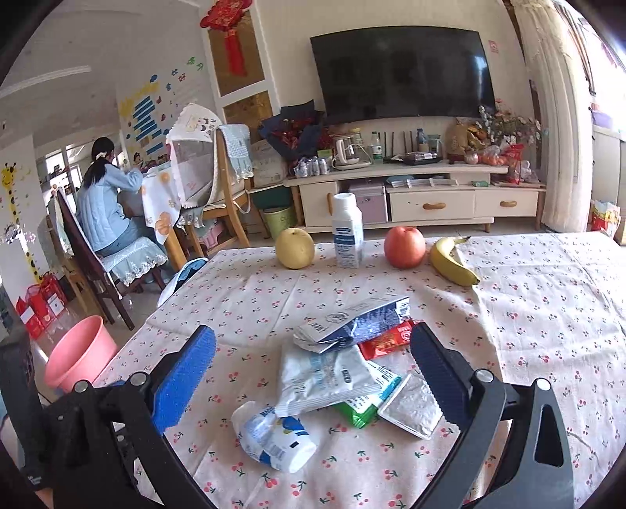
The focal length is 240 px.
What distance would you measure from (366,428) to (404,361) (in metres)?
0.10

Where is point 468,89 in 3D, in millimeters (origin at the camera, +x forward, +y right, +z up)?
(1056, 1031, 1135)

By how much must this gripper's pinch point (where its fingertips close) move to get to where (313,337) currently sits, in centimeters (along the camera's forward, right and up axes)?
(11.7, -0.2, -4.7)

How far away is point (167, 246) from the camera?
136.4 centimetres

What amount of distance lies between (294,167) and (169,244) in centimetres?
96.3

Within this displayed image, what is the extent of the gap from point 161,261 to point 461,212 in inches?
76.06

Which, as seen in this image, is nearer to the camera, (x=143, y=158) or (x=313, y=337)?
(x=313, y=337)

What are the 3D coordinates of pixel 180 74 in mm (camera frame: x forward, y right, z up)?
(1463, -1242, 1702)

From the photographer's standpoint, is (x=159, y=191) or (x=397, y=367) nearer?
(x=397, y=367)

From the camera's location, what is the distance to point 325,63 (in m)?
1.22

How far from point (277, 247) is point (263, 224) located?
1428mm

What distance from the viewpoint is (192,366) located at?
0.275 feet

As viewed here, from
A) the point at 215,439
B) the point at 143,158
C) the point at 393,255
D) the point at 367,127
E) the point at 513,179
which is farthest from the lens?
the point at 143,158

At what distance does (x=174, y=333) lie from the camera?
1.216ft

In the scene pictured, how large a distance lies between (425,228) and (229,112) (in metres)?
1.71

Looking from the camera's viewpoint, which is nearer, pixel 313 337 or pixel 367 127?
pixel 313 337

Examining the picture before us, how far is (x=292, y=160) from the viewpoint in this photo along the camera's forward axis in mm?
1502

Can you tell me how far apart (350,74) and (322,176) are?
2.498 feet

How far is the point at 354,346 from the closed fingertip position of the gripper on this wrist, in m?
0.15

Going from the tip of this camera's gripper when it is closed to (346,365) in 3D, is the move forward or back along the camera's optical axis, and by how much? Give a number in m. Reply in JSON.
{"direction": "forward", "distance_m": 0.097}

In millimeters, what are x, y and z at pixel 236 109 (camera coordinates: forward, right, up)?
(1557, -618, 1175)

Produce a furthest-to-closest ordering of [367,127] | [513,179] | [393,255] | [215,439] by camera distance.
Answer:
1. [367,127]
2. [513,179]
3. [393,255]
4. [215,439]

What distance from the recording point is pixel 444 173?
4.195ft

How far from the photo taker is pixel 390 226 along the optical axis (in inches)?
56.34

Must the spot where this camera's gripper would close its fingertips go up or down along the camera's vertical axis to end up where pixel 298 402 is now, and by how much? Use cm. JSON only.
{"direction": "down", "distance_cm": 9.4}

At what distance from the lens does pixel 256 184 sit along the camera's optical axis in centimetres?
165.6

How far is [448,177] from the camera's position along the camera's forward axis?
4.138ft
